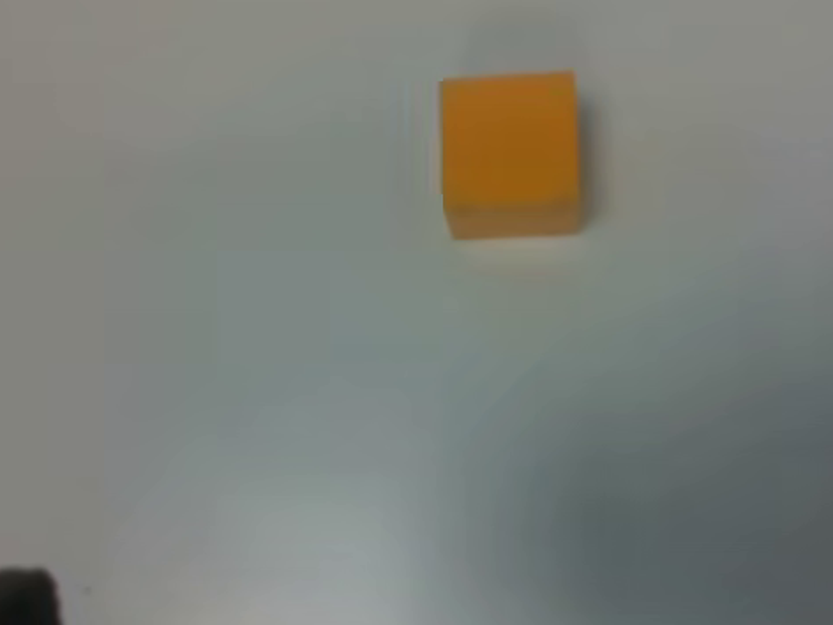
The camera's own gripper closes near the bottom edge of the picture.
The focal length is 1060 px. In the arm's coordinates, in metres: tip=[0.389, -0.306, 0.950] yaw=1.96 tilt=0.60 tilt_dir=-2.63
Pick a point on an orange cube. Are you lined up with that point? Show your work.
Orange cube: pixel (509, 152)
Spot straight below the gripper: (514, 579)
Gap right in the image ≈ 0.002 m
Gap up in the image ≈ 0.121 m
Image right, in the arm's axes = (cos(yaw), sin(yaw)) = (cos(1.96), sin(1.96)) = (-0.379, 0.925)
Image up, in the arm's axes = (-sin(yaw), cos(yaw)) = (-0.925, -0.379)
Move = gap right × image right + gap up × image up = 0.002 × (-0.379, 0.925) + 0.121 × (-0.925, -0.379) = (-0.113, -0.044) m
Goal = tip + move = (0.389, -0.306) + (-0.113, -0.044) = (0.276, -0.350) m
Distance to move = √((-0.113)² + (-0.044)²) = 0.121 m
Lined up (within 0.02 m)? 0.121 ≥ 0.02, so no
